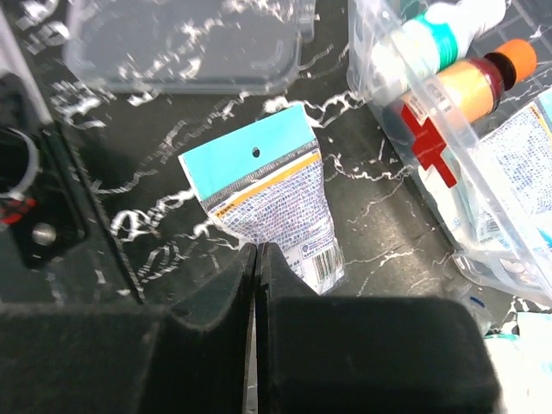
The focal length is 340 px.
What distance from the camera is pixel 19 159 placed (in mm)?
298

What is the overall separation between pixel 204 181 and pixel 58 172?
256 mm

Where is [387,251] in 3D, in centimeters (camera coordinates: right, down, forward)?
(8.6, 3.2, 26.2)

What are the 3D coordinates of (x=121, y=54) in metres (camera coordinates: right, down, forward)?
(-0.150, -0.150, 0.323)

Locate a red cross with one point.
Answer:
(427, 142)

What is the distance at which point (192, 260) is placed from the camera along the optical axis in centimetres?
29.0

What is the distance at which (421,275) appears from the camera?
256mm

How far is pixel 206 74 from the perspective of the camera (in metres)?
0.304

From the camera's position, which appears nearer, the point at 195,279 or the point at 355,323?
the point at 355,323

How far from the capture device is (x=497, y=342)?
0.105 feet

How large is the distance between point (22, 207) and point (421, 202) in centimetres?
35.8

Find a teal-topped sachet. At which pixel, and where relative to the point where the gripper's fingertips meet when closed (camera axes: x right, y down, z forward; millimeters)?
(267, 194), offset (4, -24, 5)

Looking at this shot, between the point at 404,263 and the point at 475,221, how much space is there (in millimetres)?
59

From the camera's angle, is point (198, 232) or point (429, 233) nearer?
point (429, 233)

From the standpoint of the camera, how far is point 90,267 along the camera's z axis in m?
0.308

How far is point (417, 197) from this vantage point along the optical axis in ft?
0.862

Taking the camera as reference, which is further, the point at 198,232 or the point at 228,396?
the point at 198,232

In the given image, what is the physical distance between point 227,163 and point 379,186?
0.526 feet

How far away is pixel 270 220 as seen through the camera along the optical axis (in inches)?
6.07
